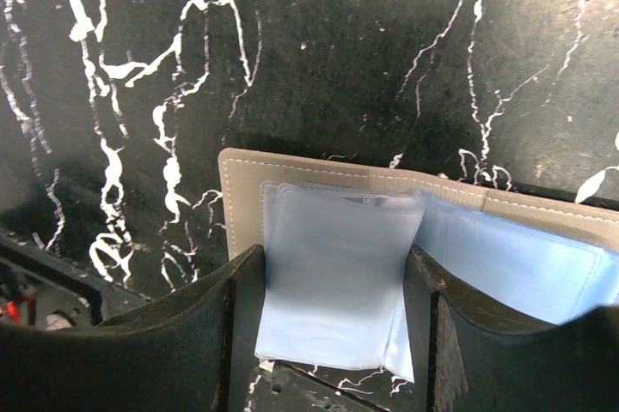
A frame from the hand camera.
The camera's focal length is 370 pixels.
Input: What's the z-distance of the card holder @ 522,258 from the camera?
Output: roughly 13.4 centimetres
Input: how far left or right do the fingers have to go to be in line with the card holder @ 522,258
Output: right 6.8 centimetres
